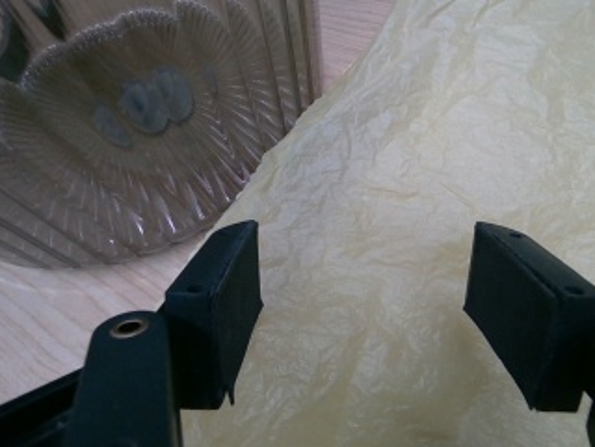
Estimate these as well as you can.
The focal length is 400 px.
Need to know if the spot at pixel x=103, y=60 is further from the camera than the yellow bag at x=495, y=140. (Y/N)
N
